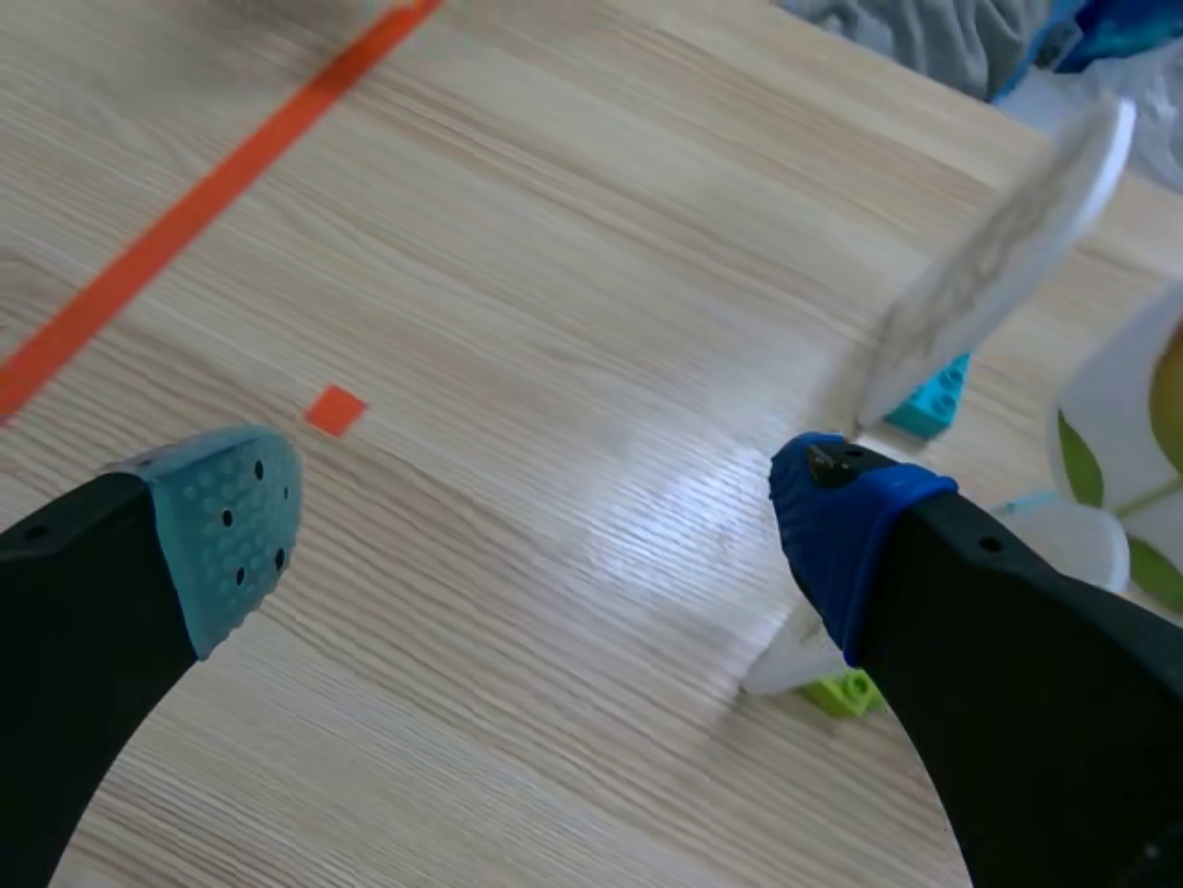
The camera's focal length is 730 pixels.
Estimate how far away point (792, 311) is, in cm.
37.3
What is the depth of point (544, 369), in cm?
33.4
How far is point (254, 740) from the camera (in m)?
0.252
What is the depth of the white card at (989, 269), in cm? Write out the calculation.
Real size ≈ 15.6 cm
Edges: (858, 409), (1134, 118)
Apparent size = √((1134 − 858)² + (409 − 118)²) = 401 px
Depth = focal length × real size ÷ apparent size = 730 × 15.6 ÷ 401 = 28.4 cm
